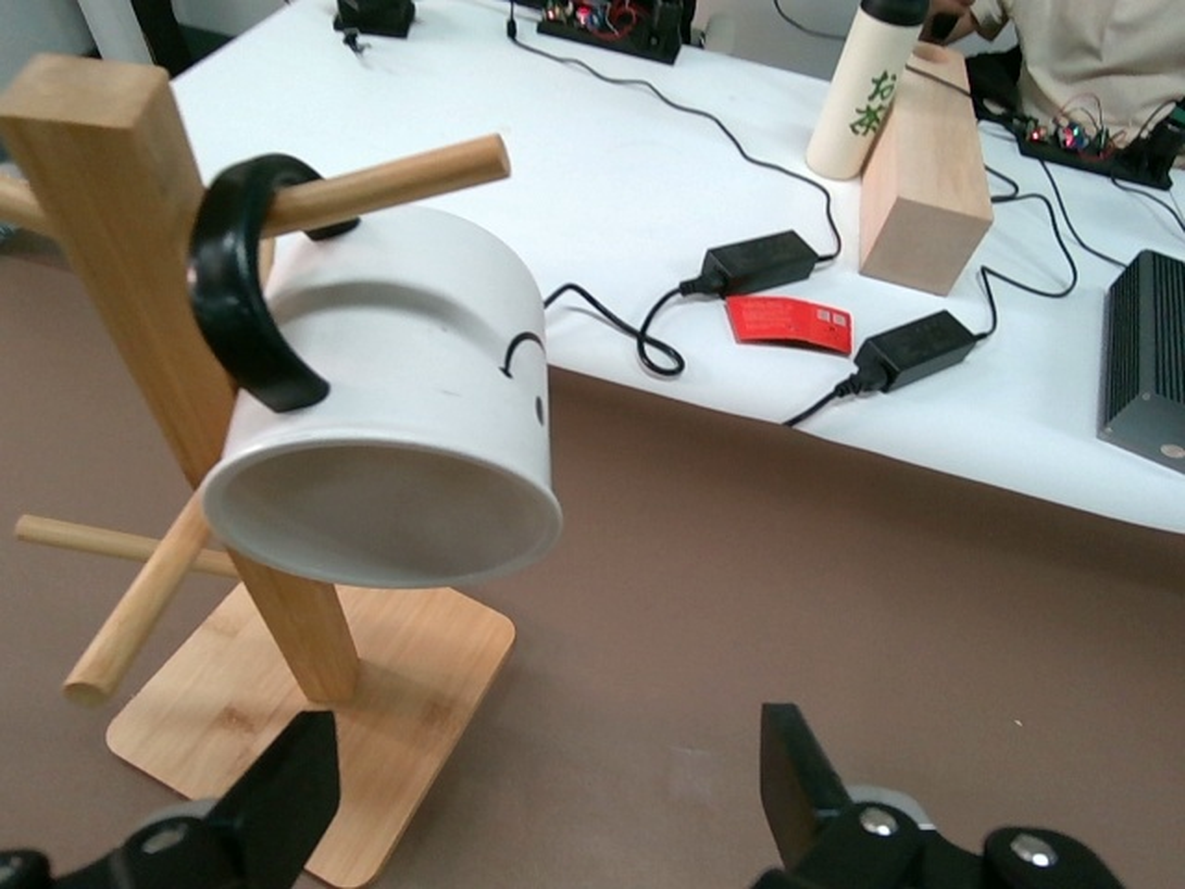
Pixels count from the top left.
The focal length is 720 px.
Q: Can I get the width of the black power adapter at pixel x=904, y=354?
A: Approximately 5.1 centimeters
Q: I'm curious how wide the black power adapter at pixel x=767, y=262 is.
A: Approximately 5.1 centimeters
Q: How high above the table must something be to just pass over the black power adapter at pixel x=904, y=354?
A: Approximately 2.4 centimeters
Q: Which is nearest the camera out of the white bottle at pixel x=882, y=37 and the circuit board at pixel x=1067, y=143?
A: The white bottle
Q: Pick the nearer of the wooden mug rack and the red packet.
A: The wooden mug rack
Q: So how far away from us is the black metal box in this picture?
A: Approximately 61.7 centimeters
